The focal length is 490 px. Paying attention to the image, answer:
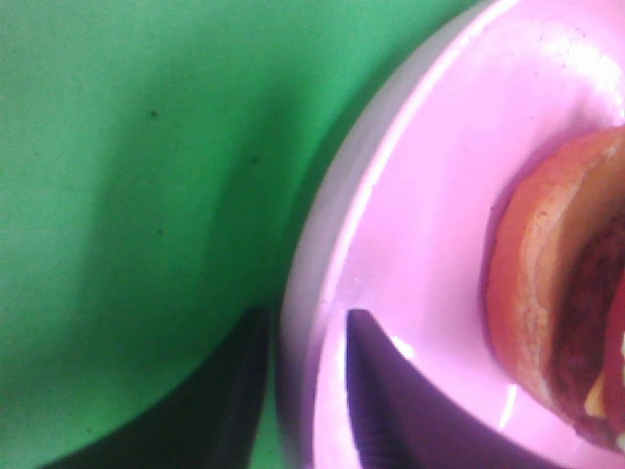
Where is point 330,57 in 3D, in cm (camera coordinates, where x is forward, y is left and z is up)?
(11.0, -0.4, 3.6)

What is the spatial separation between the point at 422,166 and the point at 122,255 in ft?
0.25

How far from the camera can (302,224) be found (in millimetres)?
113

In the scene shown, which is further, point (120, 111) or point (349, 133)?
point (349, 133)

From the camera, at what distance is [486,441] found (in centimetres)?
7.0

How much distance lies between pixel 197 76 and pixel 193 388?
0.06 meters

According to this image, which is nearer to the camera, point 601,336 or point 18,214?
point 18,214

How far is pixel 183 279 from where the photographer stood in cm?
10.3

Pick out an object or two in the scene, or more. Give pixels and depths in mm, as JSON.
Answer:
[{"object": "round burger", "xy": [556, 292], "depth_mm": 139}, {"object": "round pink plate", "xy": [391, 245], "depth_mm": 125}]

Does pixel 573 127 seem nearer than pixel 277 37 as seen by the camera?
No

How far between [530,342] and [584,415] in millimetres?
22

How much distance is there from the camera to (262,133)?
105 millimetres

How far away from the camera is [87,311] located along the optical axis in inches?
3.70

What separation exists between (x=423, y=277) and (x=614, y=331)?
4.7 centimetres

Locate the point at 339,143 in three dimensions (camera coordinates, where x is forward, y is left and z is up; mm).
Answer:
(116, -6, 18)

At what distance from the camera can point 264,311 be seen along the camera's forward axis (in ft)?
0.37

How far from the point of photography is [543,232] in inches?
5.53

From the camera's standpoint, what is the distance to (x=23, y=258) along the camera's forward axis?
8.6cm
